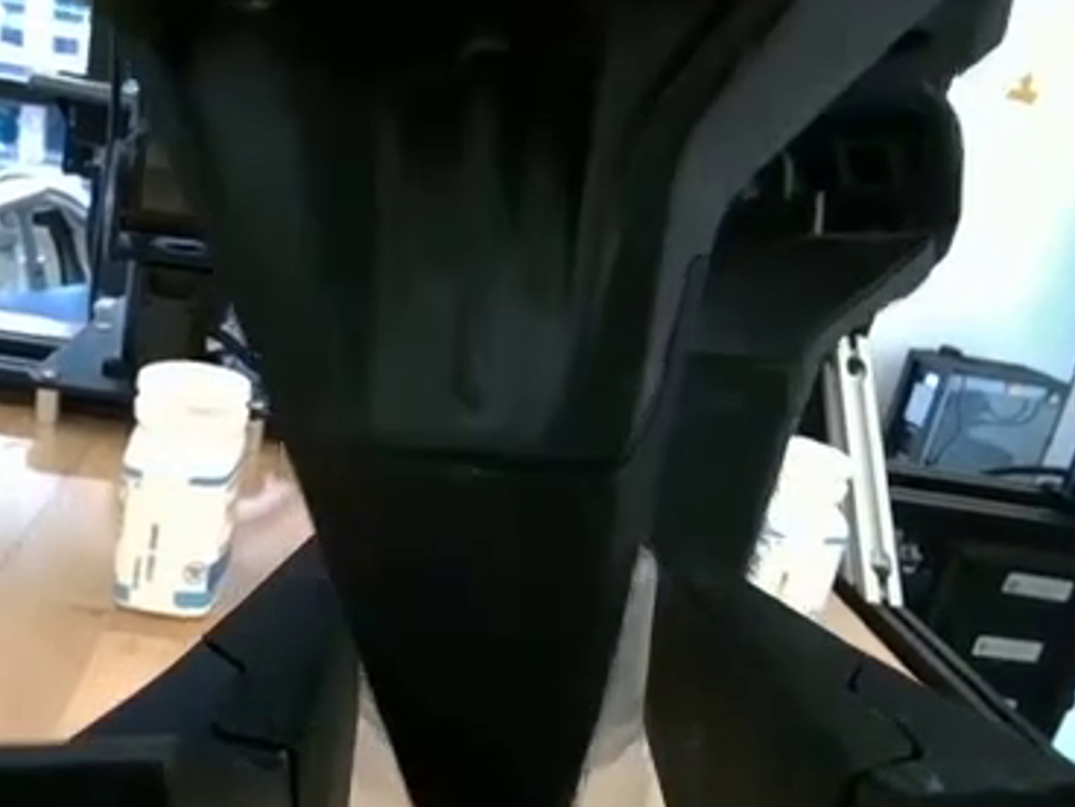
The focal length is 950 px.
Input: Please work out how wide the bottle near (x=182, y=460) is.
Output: 3.9 centimetres
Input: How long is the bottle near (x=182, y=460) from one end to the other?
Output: 9.0 centimetres
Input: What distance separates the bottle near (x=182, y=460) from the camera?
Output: 32.3 centimetres
